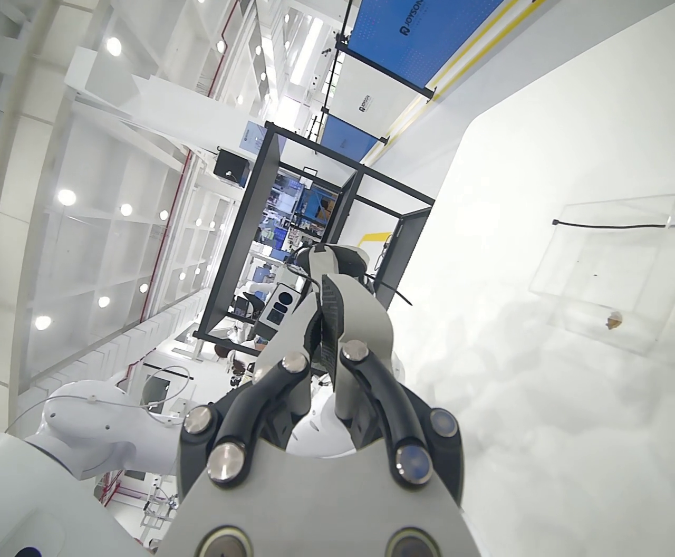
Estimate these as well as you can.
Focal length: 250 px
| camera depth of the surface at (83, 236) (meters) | 2.699 |
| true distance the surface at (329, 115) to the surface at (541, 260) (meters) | 4.381 |
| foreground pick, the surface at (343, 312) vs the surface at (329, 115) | surface at (343, 312) |
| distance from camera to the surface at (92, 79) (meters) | 1.670 |
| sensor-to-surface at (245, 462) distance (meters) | 0.055 |
